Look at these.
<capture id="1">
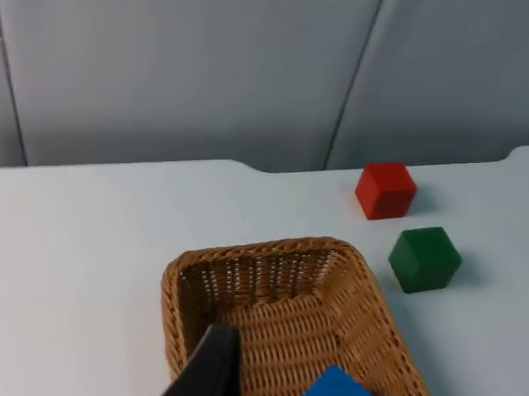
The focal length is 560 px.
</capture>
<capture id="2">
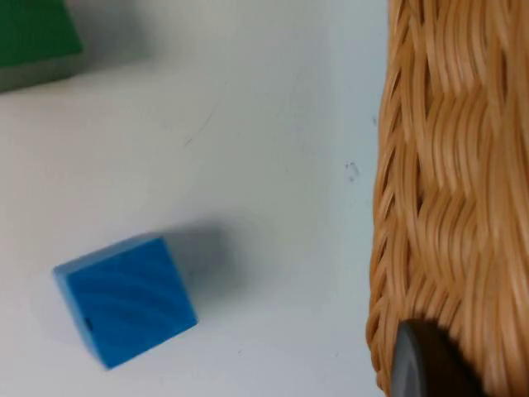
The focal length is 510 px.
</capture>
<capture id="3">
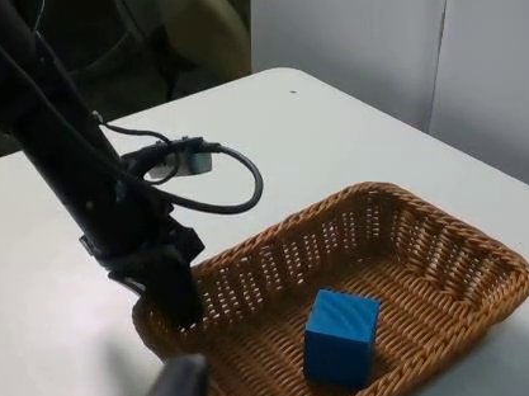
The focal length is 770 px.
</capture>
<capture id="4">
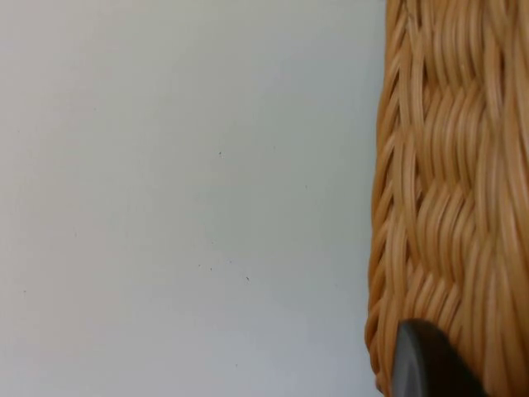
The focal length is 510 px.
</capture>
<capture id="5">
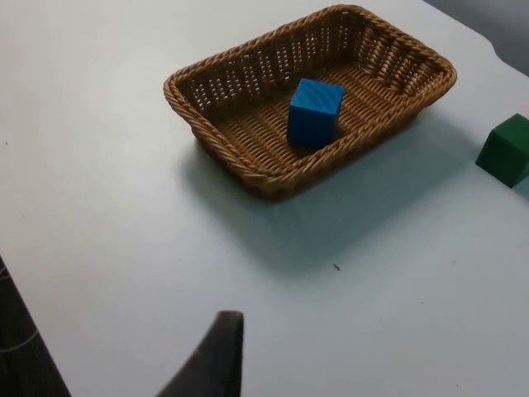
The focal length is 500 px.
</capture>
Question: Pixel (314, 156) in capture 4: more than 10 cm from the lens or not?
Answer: yep

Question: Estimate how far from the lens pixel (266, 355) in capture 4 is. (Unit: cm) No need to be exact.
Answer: 29

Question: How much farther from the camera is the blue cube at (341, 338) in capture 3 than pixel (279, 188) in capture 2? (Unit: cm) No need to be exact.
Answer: 23

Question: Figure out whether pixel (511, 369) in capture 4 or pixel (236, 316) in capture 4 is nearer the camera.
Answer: pixel (511, 369) in capture 4

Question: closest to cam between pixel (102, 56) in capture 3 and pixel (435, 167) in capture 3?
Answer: pixel (435, 167) in capture 3

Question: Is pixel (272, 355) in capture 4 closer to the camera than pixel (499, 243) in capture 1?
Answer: yep

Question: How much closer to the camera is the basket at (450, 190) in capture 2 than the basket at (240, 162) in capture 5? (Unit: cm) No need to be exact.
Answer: 36

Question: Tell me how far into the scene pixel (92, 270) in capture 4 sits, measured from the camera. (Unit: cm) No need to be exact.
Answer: 25

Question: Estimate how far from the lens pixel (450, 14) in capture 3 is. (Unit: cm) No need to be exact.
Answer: 96

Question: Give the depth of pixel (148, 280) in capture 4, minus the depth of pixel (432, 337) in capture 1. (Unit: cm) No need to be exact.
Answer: -32

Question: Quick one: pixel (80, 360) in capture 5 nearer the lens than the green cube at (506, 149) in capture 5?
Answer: yep

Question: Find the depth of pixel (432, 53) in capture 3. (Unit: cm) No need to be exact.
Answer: 100

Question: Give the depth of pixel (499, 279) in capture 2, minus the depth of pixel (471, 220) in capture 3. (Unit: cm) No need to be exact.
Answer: -73

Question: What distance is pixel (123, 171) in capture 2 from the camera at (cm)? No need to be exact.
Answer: 30

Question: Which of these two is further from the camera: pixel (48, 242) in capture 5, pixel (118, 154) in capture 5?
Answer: pixel (118, 154) in capture 5

